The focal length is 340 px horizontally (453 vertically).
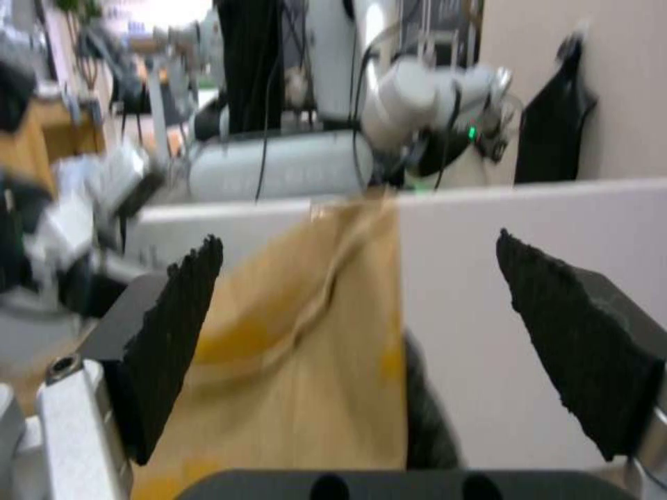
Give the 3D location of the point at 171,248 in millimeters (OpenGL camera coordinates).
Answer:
(-185, -2, -382)

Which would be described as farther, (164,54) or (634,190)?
(164,54)

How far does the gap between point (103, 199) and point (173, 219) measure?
0.487ft

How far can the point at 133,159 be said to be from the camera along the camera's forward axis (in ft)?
0.790

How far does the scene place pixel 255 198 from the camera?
2.920 ft

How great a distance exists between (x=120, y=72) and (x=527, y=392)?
2.727 meters

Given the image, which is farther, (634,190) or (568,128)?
(568,128)

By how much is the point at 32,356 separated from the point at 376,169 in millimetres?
788

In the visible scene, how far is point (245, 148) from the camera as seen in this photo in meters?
0.906

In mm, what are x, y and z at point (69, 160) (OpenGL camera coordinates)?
(-1432, 348, -1815)

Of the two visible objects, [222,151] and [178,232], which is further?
[222,151]

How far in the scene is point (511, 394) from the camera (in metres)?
0.520

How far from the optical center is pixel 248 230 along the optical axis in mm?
395

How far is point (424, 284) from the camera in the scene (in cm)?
44.6

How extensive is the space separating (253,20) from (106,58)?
4.944 ft

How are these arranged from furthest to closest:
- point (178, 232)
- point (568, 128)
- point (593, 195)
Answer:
1. point (568, 128)
2. point (593, 195)
3. point (178, 232)

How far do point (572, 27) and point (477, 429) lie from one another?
104.4 cm

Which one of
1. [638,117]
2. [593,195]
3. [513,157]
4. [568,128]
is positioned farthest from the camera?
[513,157]

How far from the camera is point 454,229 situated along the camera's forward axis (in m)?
0.433

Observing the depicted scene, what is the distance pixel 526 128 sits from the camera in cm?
118.5

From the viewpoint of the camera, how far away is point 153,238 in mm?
376

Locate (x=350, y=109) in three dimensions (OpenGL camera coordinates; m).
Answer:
(0.043, 0.282, -0.931)

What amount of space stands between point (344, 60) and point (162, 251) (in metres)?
0.668
